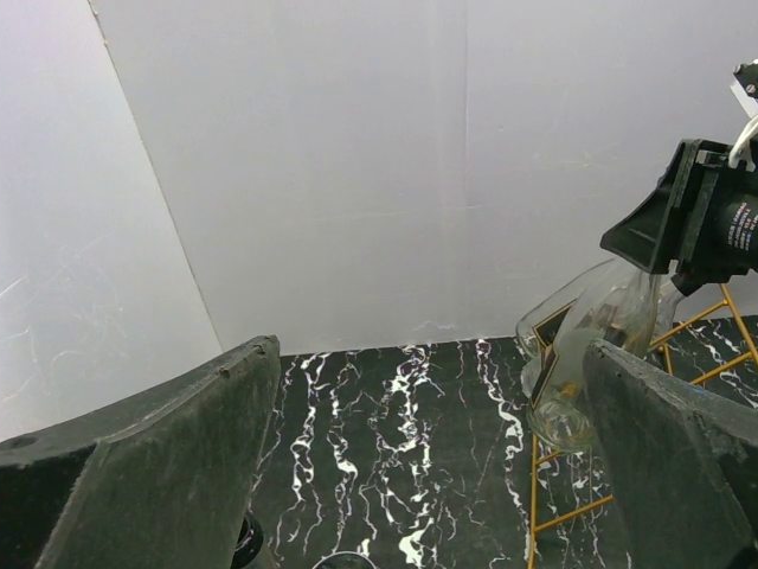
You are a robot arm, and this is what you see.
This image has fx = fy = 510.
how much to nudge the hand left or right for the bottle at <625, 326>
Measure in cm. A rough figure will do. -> 16 centimetres right.
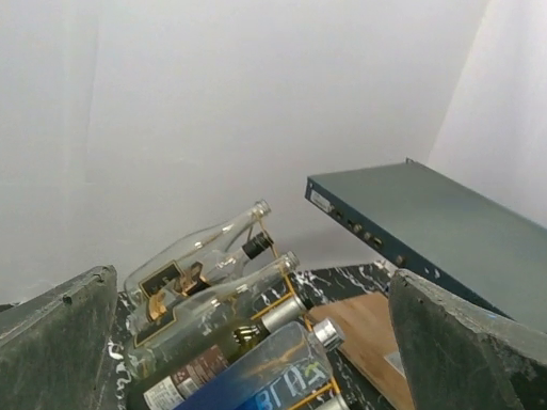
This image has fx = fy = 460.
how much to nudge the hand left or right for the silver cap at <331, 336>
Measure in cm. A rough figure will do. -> 8 centimetres right.
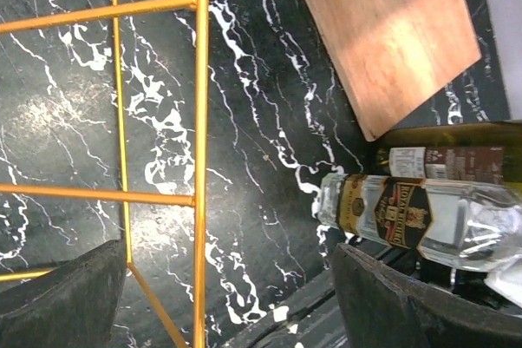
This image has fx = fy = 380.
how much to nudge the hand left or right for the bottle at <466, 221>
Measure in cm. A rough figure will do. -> 18 centimetres right.
